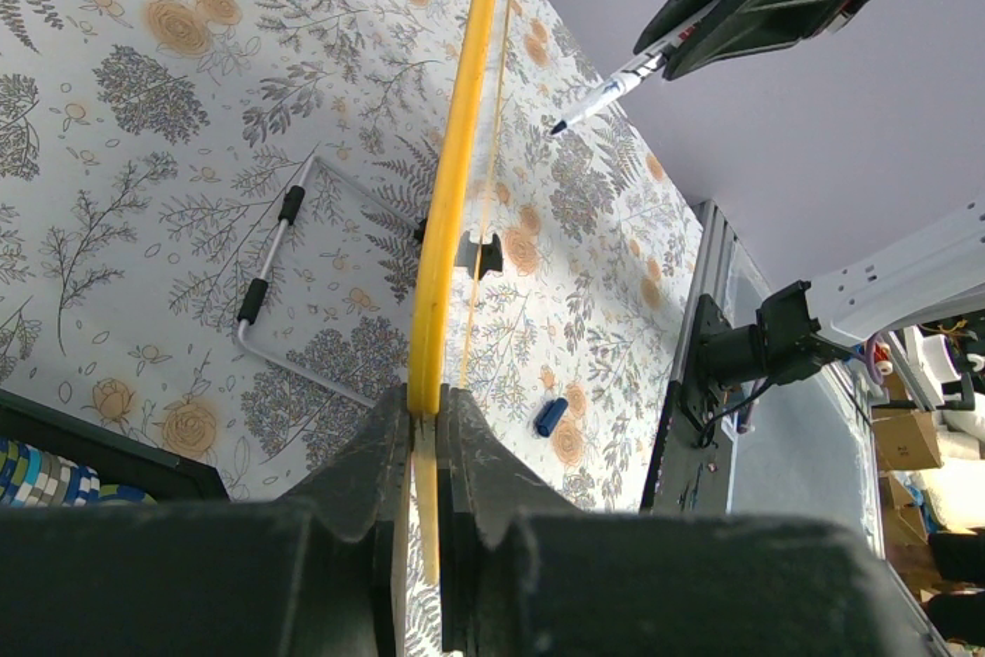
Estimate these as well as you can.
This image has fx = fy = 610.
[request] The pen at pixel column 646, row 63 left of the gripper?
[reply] Nope
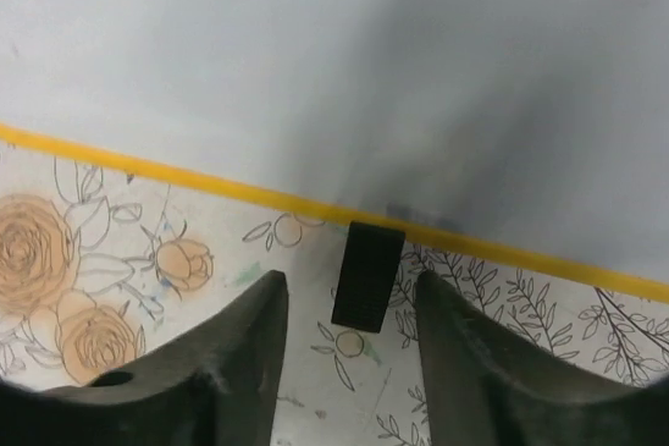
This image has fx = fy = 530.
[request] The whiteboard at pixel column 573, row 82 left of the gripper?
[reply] Nope
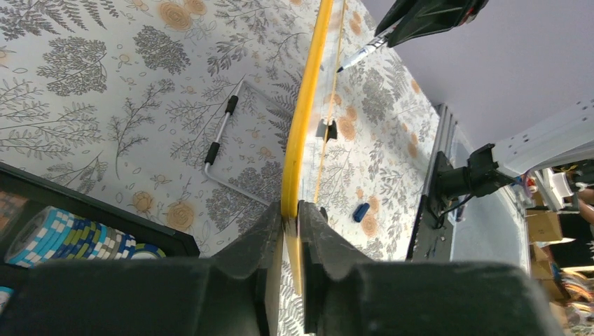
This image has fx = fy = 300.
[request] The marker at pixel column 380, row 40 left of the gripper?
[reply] Nope
